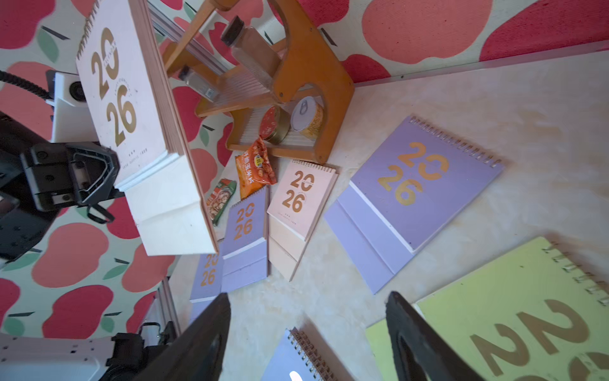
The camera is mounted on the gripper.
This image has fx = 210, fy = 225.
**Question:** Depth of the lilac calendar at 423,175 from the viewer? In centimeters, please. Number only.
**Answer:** 29.8

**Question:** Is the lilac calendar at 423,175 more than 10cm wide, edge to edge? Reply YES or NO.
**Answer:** YES.

